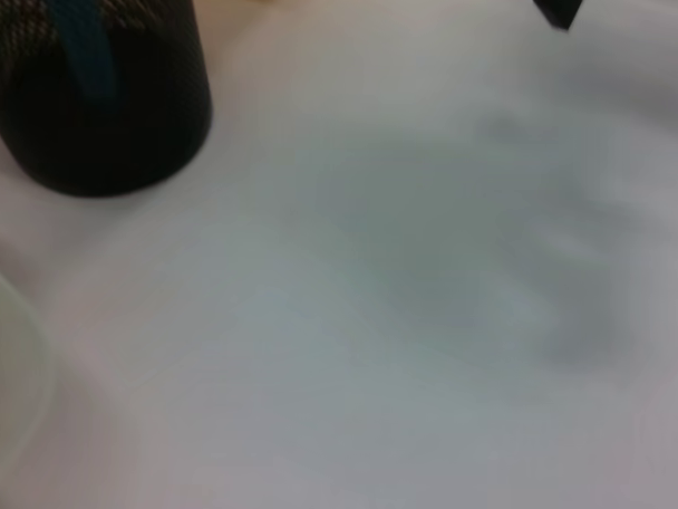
Q1. how far away is the pen holder seen at <94, 97> from the camera in this shot
A: 2.119 meters B: 0.213 meters C: 0.458 meters D: 0.985 meters
A1. B

Q2. how far away is the surface at <338, 221> from the camera in this shot
A: 0.251 meters B: 0.134 meters C: 0.472 meters
A2. A

Q3. how far away is the surface at <564, 477> from the camera in this shot
A: 0.210 meters B: 0.353 meters C: 0.125 meters
A3. A

Q4. how far away is the surface at <398, 212> from the camera in this shot
A: 0.254 meters B: 0.368 meters
A4. A

